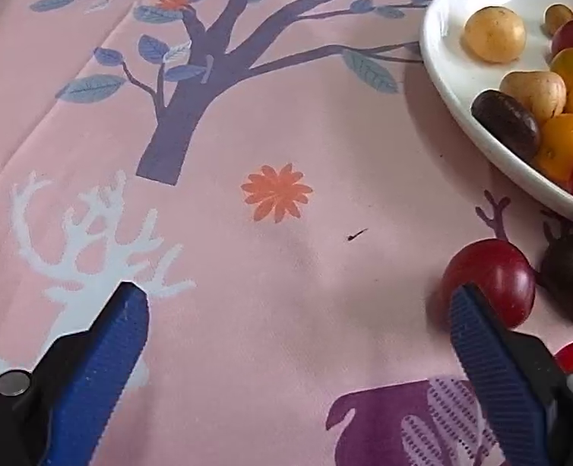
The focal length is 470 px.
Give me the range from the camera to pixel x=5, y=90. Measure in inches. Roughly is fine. It's roughly 10 inches from the lens.
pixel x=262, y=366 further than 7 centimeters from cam Yep
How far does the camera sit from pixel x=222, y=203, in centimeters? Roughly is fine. Estimated at 22 centimeters.
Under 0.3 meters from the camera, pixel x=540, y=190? Yep
